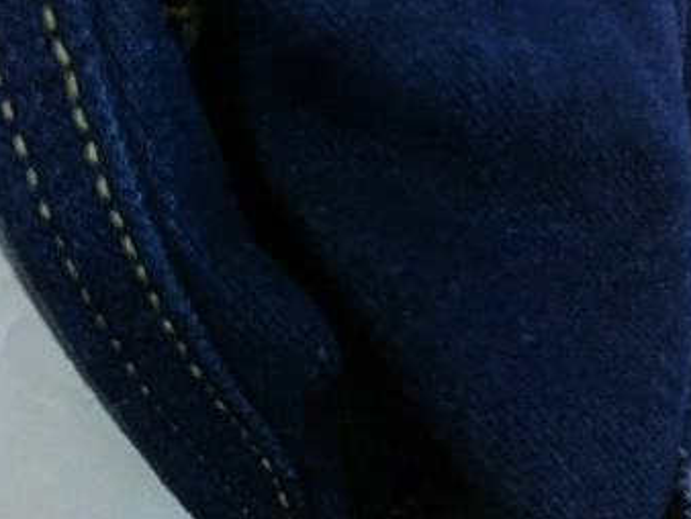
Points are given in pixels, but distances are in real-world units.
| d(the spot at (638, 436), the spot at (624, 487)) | 0.7 cm |
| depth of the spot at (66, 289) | 6.2 cm |
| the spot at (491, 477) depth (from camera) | 8.0 cm |
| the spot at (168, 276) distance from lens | 6.4 cm |
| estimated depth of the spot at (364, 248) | 7.5 cm |
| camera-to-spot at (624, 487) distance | 8.1 cm |
